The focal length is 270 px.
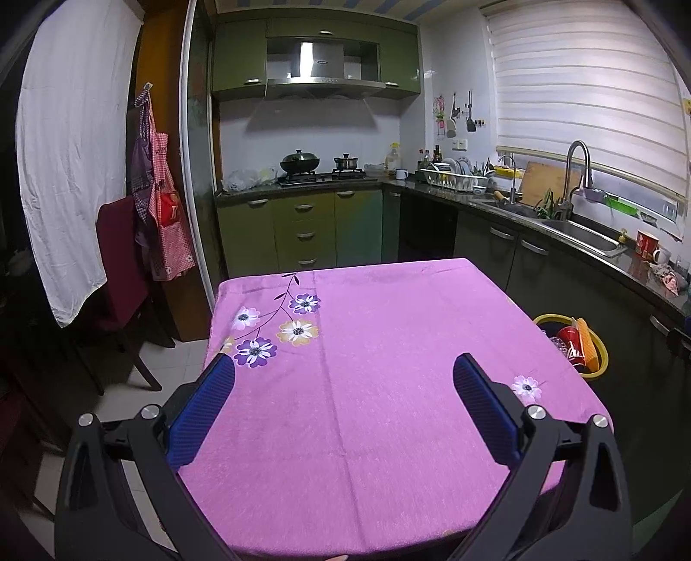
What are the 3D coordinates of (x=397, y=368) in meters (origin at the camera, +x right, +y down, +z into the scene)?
(0.080, 0.126, 0.370)

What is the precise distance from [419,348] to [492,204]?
1.139 meters

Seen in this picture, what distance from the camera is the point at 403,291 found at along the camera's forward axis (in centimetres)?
56.3

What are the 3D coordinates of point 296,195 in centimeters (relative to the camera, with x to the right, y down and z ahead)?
(-33.1, -62.7, 182.2)

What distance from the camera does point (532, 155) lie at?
121.6cm

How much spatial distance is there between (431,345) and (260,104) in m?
2.350

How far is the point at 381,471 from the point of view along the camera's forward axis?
0.754 ft

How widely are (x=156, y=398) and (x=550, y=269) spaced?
6.217 ft

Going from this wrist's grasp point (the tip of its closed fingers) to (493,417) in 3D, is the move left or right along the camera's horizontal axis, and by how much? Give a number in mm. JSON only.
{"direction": "right", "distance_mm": 51}

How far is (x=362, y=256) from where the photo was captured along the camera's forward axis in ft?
7.202

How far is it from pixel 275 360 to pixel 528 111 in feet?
6.255

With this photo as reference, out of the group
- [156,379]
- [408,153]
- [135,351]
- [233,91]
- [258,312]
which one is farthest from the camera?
[408,153]

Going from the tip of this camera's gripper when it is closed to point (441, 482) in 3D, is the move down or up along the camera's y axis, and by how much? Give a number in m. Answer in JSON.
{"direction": "down", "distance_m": 0.177}

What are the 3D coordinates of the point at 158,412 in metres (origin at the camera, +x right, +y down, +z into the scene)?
(-0.061, 0.043, 0.064)

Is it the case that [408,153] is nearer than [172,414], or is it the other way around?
[172,414]

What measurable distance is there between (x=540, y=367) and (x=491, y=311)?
172 mm

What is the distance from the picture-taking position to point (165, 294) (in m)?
1.309

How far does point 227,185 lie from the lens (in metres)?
1.851

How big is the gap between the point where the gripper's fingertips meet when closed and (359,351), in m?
0.290

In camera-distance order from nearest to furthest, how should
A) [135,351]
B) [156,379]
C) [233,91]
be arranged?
[135,351] → [156,379] → [233,91]

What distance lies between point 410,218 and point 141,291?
169.5cm

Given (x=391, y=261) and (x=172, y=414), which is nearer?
(x=172, y=414)

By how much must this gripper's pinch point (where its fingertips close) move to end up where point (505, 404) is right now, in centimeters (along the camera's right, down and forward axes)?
(5.5, 0.6, -6.0)

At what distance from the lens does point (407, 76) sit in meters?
1.741

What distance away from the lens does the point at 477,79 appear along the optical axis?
1317 mm

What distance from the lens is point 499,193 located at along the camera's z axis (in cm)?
127.6

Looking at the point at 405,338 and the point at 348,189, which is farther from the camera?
the point at 348,189
